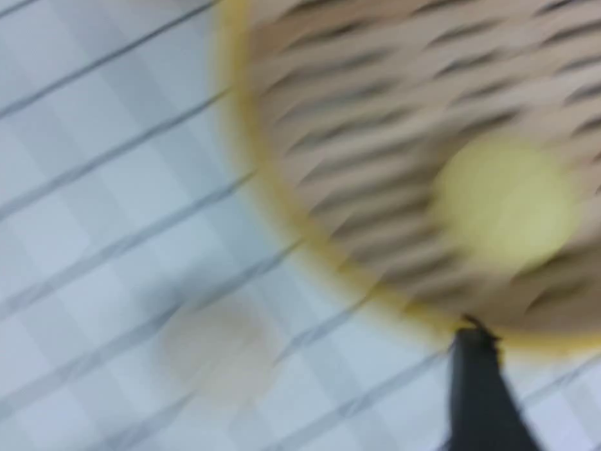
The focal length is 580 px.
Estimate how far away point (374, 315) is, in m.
0.27
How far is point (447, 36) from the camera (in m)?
0.24
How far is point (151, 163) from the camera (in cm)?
26.0
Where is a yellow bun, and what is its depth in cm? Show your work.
Position in the image: (505, 202)
Endpoints: (457, 153), (556, 251)
Size in the image = √((556 - 457)² + (251 - 153)²) = 139 px
Physical size ≈ 5.3 cm
Depth = focal length · physical size / size in the image = 580 · 5.3 / 139 = 22.1 cm
